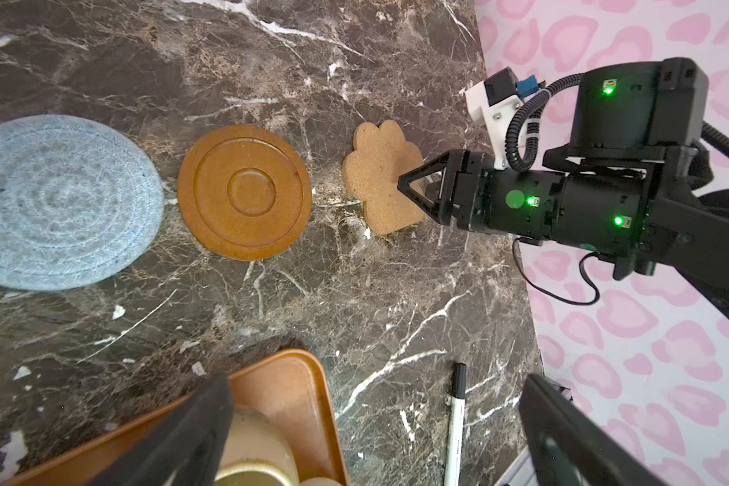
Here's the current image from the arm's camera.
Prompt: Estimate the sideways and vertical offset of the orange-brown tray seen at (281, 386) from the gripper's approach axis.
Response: left: 78 mm and down: 153 mm

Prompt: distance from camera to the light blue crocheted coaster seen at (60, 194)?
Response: 196 mm

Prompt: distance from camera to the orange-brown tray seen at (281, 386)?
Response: 264 mm

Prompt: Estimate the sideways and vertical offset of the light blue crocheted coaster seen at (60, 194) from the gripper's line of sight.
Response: left: 201 mm and up: 14 mm

